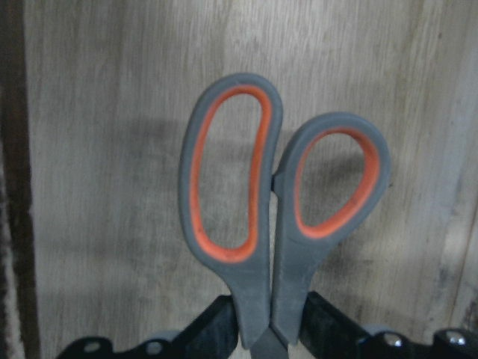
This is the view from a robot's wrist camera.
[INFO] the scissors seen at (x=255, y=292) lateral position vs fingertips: left by 6 mm
